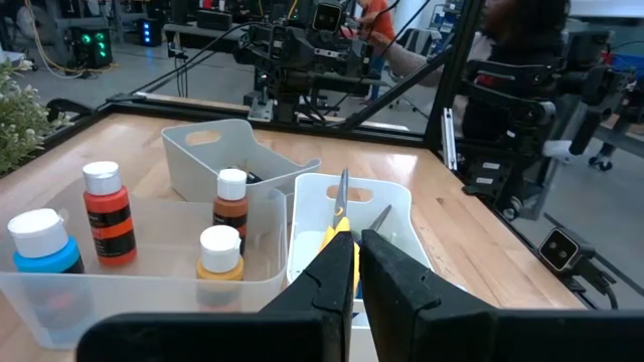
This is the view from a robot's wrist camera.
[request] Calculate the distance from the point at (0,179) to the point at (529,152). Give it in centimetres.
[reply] 104.4 centimetres
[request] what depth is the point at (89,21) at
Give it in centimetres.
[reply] 400.1 centimetres
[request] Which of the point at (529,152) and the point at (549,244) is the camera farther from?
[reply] the point at (529,152)
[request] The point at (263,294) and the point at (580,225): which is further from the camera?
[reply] the point at (580,225)
